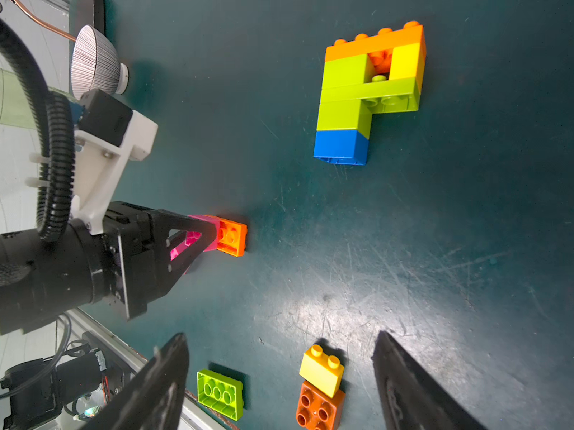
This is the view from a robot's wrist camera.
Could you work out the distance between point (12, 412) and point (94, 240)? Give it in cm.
37.8 cm
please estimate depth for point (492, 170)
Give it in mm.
159 mm
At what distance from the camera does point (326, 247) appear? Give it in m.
0.218 m
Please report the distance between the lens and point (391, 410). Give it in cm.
8.9 cm
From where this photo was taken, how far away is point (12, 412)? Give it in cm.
32.5 cm
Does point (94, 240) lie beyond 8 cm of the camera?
Yes
